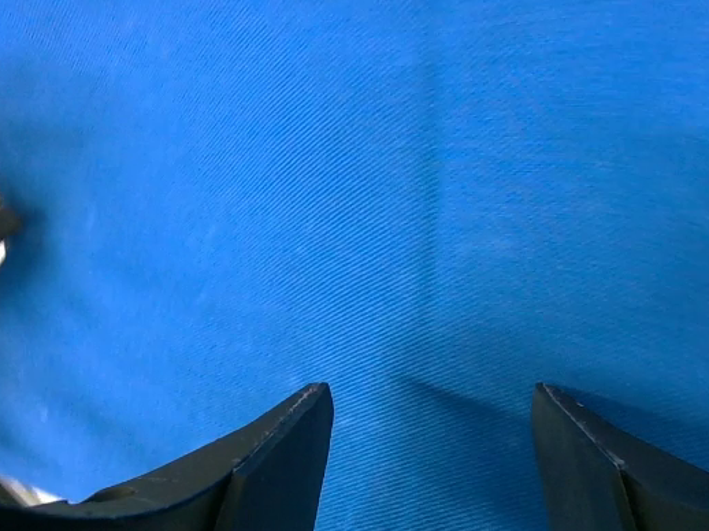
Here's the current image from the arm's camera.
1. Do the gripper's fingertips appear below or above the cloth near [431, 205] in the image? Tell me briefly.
The gripper's fingertips appear below the cloth near [431, 205] in the image.
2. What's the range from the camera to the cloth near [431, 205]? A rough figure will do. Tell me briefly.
Roughly 6 inches from the viewpoint.
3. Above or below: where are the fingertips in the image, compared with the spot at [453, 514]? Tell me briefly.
The fingertips appear above the spot at [453, 514] in the image.
